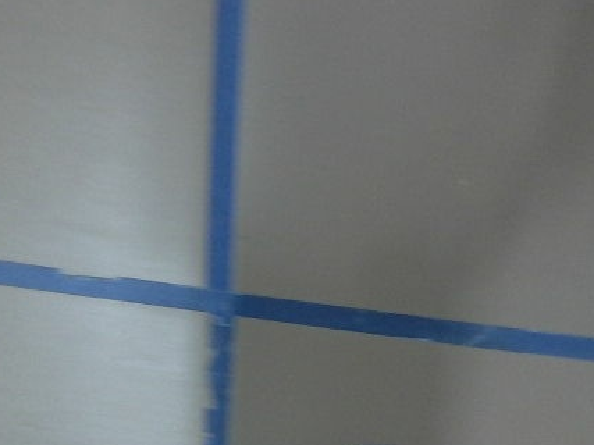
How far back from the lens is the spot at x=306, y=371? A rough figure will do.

0.27 m

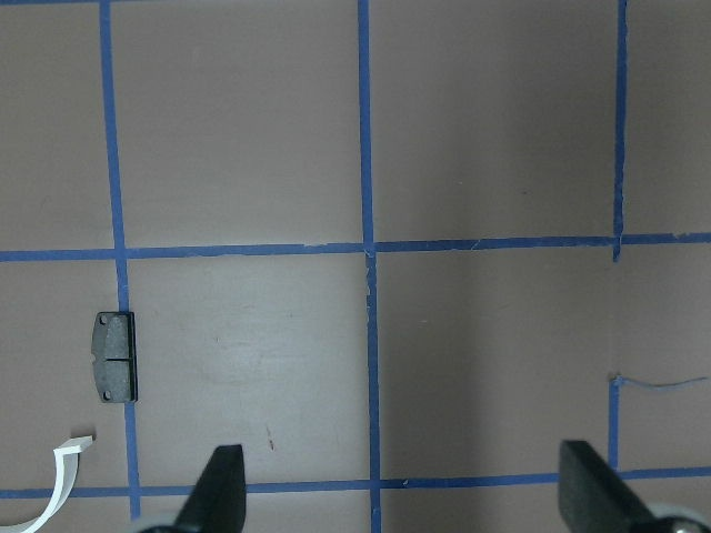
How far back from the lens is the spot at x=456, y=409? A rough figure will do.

0.51 m

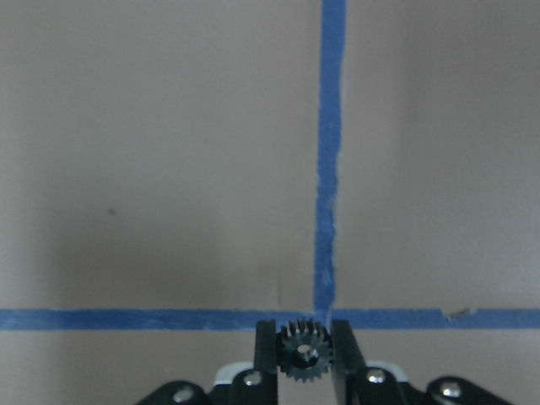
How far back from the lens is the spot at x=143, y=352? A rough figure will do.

0.18 m

